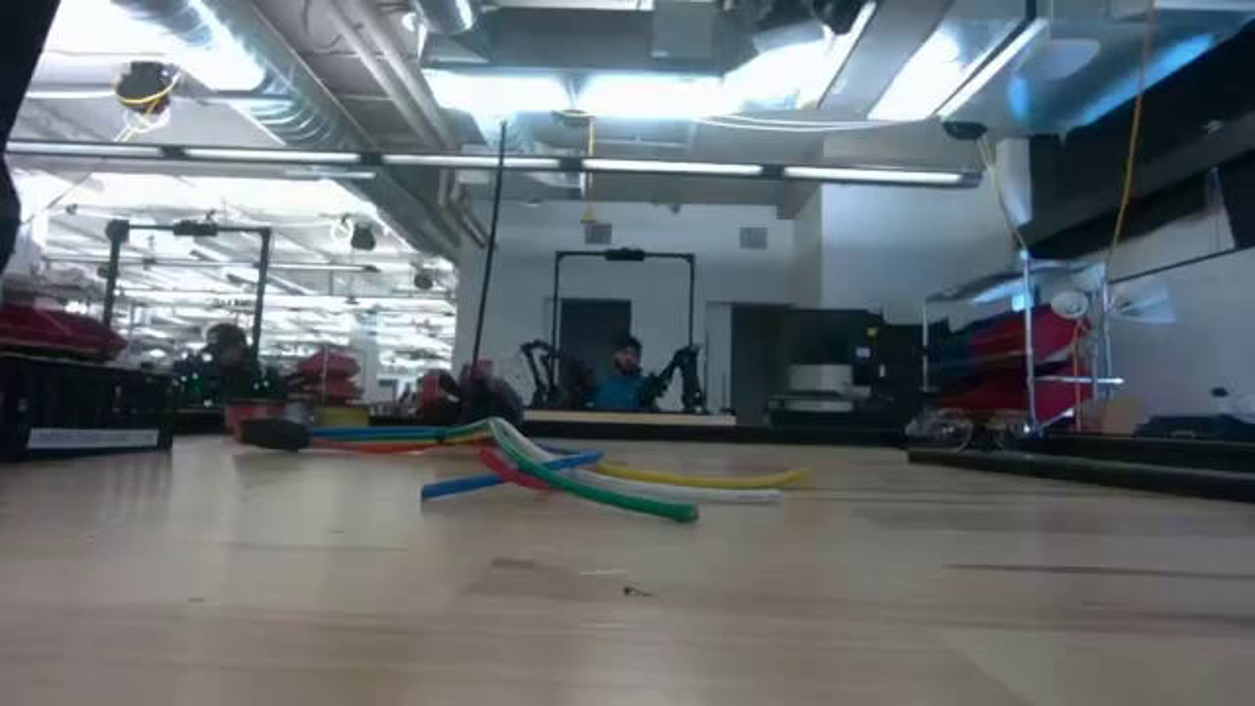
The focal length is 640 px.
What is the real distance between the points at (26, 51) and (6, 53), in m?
0.011
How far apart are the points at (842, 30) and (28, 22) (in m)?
0.593
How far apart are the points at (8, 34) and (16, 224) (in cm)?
11.2
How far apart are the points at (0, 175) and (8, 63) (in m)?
0.067
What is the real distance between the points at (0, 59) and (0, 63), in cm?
0.2
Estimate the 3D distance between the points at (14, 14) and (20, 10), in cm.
0.4
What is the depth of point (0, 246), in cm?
39.2
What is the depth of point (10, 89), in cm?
38.8
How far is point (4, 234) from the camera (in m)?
0.394
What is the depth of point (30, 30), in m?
0.389
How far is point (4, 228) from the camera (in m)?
0.394
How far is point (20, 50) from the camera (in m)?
0.387
